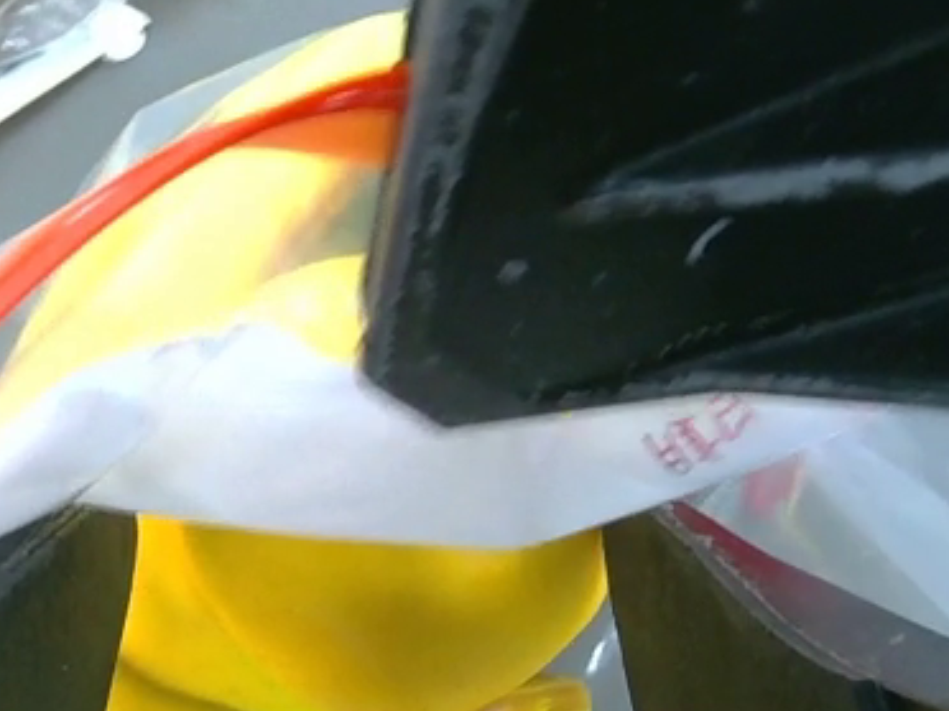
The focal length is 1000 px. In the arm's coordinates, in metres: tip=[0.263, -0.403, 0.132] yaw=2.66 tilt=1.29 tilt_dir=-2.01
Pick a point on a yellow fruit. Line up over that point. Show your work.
Yellow fruit: pixel (348, 628)
Spot straight below the gripper: (366, 486)
Gap right in the image ≈ -0.003 m
Gap up in the image ≈ -0.021 m
Image right, in the arm's axes = (cos(yaw), sin(yaw)) = (cos(2.66), sin(2.66)) = (-0.886, 0.463)
Image up, in the arm's axes = (-sin(yaw), cos(yaw)) = (-0.463, -0.886)
Move = gap right × image right + gap up × image up = -0.003 × (-0.886, 0.463) + (-0.021) × (-0.463, -0.886) = (0.012, 0.017) m
Goal = tip + move = (0.263, -0.403) + (0.012, 0.017) = (0.275, -0.386) m
Distance to move = √(0.012² + 0.017²) = 0.021 m
Already lined up (within 0.02 m)? 0.021 ≥ 0.02, so no
